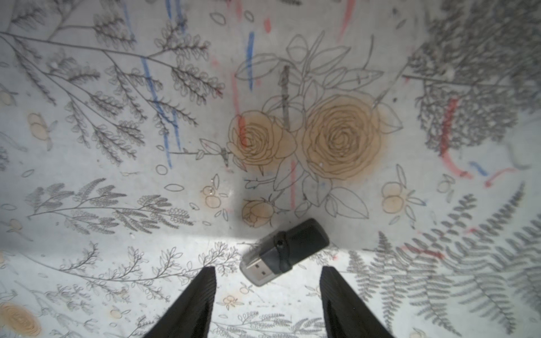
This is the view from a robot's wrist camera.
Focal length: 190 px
| the dark usb flash drive at column 294, row 244 distance to camera (metres) | 0.105 |
| TCP lateral offset to the dark usb flash drive at column 294, row 244 (metres; use signs: + is left) | -0.014 |
